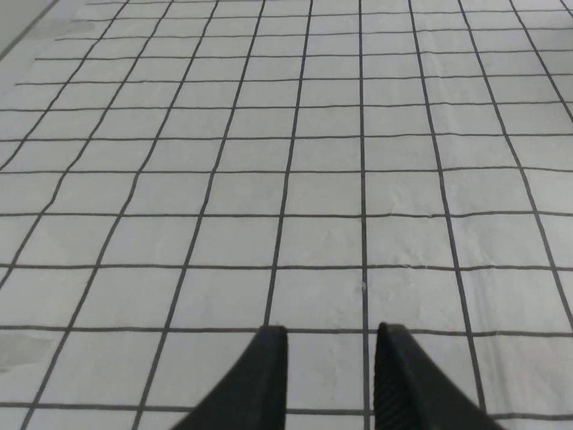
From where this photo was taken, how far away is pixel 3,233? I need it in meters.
About 0.348 meters
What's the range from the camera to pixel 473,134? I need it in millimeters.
About 385 millimeters
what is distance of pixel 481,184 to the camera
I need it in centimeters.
About 34.3 centimeters
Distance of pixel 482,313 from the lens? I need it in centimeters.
About 27.1 centimeters
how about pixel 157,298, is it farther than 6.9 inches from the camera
Yep
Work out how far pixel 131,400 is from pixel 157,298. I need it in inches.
About 2.4 inches
